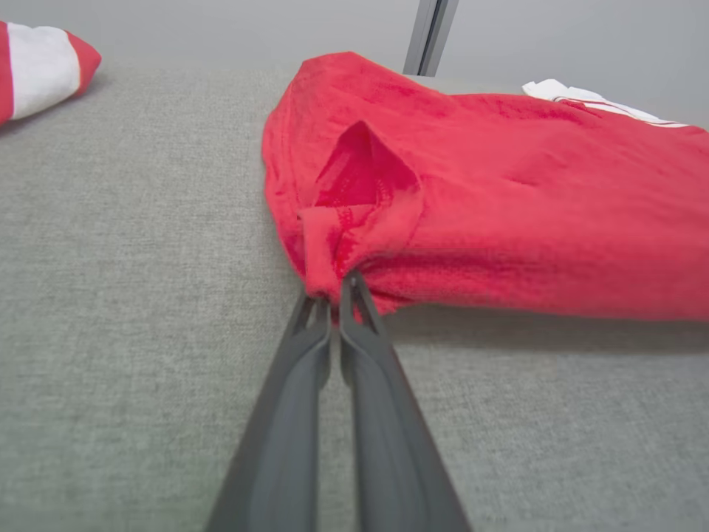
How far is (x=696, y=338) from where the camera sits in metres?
0.17

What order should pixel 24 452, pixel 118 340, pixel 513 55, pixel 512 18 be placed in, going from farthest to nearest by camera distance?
1. pixel 513 55
2. pixel 512 18
3. pixel 118 340
4. pixel 24 452

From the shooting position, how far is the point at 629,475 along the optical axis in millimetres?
124

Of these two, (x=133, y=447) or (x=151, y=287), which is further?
(x=151, y=287)

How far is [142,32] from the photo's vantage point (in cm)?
54.6

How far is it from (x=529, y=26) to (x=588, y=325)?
68.0cm

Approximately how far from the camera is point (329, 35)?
1.940ft

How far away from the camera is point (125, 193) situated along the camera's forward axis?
0.17m

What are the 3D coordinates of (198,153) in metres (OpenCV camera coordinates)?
(-0.088, -0.063, 0.199)

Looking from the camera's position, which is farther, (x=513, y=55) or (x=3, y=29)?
(x=513, y=55)

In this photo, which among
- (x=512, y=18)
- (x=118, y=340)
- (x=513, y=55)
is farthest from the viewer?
(x=513, y=55)

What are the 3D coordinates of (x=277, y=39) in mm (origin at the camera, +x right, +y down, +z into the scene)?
(-128, -378, 585)

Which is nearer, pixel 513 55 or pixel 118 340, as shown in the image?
pixel 118 340

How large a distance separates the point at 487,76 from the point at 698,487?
722 mm

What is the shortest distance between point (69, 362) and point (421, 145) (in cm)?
19.0

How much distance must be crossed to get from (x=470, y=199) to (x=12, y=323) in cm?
17.7

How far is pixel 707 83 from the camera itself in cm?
74.4

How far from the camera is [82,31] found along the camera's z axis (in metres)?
0.53

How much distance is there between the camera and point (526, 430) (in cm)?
12.8

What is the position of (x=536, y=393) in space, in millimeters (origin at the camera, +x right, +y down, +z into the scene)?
(68, 48, 137)

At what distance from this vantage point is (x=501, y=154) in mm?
205

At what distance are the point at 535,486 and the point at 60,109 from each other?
31.5 centimetres

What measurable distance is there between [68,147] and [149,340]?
140 millimetres
